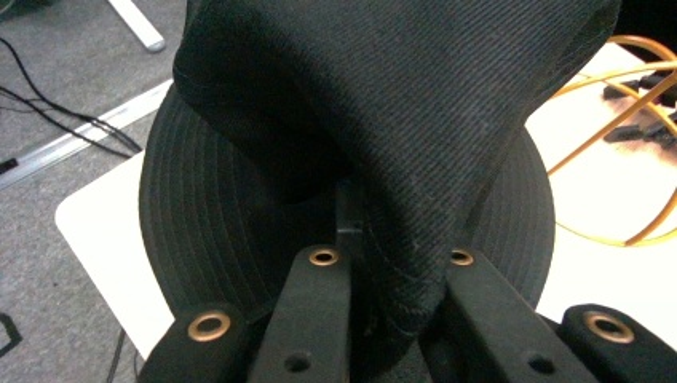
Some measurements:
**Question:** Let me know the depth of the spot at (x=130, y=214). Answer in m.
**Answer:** 0.406 meters

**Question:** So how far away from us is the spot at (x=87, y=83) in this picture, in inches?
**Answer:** 47.1 inches

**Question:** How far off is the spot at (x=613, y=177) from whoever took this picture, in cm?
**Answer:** 46.1 centimeters

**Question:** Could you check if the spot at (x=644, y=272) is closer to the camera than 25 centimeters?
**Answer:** no

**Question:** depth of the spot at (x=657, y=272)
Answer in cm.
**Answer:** 41.0 centimeters

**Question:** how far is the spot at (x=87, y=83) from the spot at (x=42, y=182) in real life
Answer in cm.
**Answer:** 37.8 centimeters

